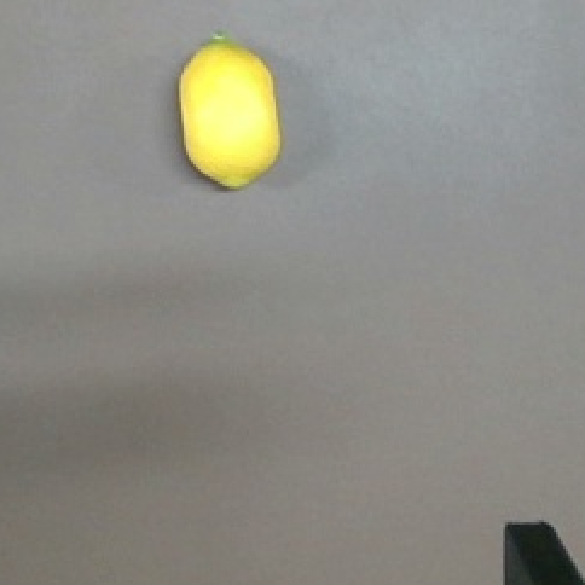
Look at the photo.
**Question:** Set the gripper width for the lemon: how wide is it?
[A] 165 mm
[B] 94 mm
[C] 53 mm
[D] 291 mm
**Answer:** C

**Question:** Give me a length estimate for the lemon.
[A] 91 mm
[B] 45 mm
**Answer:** A

